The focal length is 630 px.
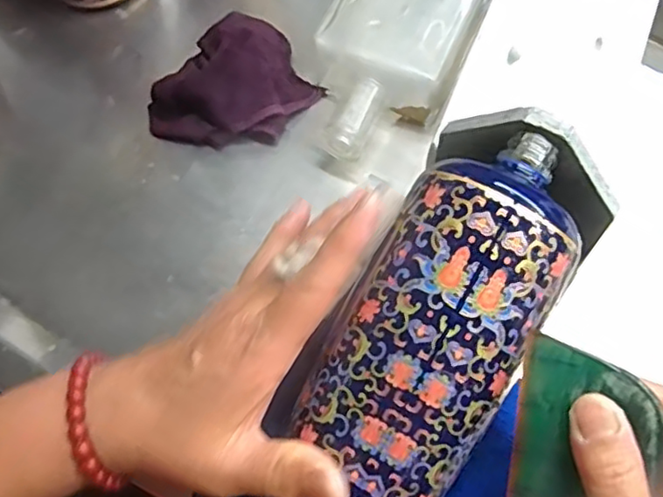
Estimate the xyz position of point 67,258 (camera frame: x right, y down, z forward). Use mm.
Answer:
(-171, 7, 429)

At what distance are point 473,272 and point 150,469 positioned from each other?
0.157 metres

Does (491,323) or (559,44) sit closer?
(491,323)

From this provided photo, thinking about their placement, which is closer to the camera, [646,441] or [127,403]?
[646,441]

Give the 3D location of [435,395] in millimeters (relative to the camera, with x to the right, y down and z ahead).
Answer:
(42, 59, 249)

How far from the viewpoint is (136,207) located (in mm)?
438

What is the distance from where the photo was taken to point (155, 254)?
1.382ft

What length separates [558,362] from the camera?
9.69 inches

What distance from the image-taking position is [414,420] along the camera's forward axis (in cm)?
25.0

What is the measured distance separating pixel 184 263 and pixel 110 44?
0.620 feet

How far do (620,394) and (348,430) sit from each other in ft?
0.355

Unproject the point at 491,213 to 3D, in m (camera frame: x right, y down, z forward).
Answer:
(0.065, -0.014, 0.254)

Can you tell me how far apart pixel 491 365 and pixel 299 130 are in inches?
9.88

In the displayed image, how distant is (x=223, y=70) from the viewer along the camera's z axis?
0.426 metres

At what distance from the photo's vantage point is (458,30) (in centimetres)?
41.8

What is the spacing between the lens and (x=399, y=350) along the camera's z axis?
0.254 metres

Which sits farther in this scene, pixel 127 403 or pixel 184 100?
pixel 184 100

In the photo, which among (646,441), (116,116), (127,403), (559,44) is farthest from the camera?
(116,116)

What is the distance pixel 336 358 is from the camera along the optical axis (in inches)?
10.64

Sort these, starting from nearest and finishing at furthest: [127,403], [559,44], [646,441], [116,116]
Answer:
[646,441] < [127,403] < [559,44] < [116,116]

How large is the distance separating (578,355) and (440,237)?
0.072 m

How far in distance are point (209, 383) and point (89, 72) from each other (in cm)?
31.3

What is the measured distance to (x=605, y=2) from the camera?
418mm
